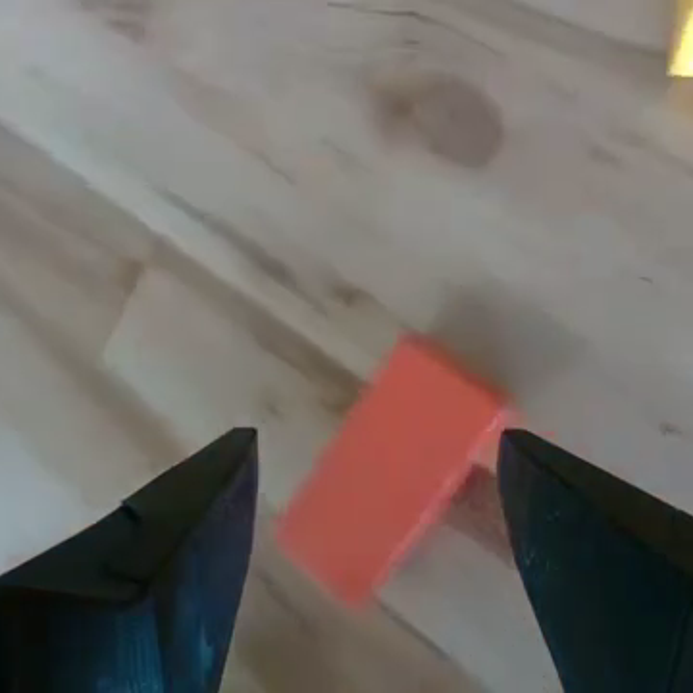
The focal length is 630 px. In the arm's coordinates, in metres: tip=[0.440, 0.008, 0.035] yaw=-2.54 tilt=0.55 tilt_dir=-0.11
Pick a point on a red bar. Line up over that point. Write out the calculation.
Red bar: at (385, 489)
Where the gripper would land: (438, 439)
Offset right in the image ≈ -0.012 m
Offset up in the image ≈ -0.012 m
Image right, in the arm's axes = (cos(yaw), sin(yaw)) = (cos(-2.54), sin(-2.54)) = (-0.824, -0.566)
Image up, in the arm's axes = (-sin(yaw), cos(yaw)) = (0.566, -0.824)
Move = offset right × image right + offset up × image up = -0.012 × (-0.824, -0.566) + (-0.012) × (0.566, -0.824) = (0.003, 0.017) m
Target = tip + move = (0.440, 0.008) + (0.003, 0.017) = (0.443, 0.025) m
Length of the move = √(0.003² + 0.017²) = 0.017 m
Already lined up (within 0.02 m)? 0.017 < 0.02, so yes
